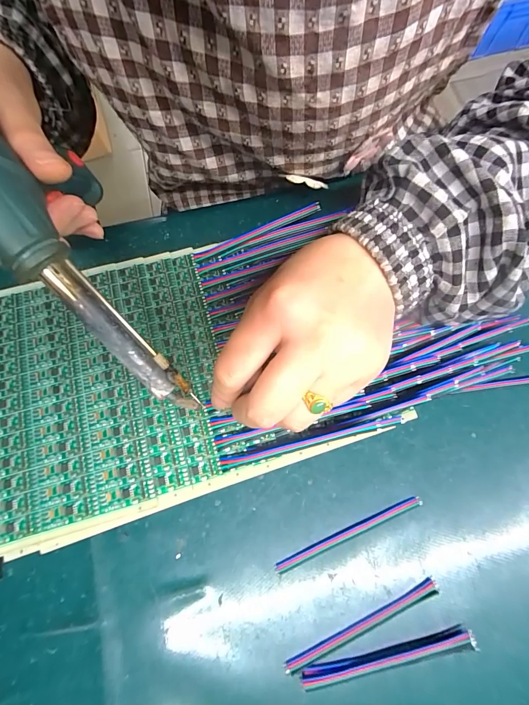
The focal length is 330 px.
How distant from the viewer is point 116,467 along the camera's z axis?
0.196 meters

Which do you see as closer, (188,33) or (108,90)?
(188,33)

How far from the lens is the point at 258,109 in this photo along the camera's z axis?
189 mm

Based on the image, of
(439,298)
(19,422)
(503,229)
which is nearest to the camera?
(503,229)

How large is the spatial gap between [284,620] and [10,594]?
168mm

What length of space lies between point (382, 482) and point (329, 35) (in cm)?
24.3

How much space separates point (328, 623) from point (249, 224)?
27.8 cm

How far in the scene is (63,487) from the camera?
19.2 centimetres

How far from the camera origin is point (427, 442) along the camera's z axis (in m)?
0.217

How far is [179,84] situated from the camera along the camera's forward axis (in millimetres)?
188

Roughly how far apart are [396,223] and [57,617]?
0.970 feet

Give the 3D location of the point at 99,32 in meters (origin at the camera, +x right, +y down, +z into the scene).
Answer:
(-0.087, -0.170, 0.174)

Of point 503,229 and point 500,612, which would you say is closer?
point 503,229

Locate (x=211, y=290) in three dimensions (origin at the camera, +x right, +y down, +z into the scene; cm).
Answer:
(-3.8, -4.5, 23.8)

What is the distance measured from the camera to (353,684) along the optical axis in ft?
0.596

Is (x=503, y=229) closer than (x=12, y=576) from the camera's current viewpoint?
Yes

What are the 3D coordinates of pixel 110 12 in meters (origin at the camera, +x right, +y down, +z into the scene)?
(-0.079, -0.174, 0.168)

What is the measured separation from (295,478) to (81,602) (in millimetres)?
147

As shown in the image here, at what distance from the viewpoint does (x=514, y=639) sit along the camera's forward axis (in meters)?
0.185

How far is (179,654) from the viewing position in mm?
190

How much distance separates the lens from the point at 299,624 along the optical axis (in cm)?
19.1

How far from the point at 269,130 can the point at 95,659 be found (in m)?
0.330

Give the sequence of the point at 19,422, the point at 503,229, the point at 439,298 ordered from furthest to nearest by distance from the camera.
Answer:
the point at 19,422 > the point at 439,298 > the point at 503,229
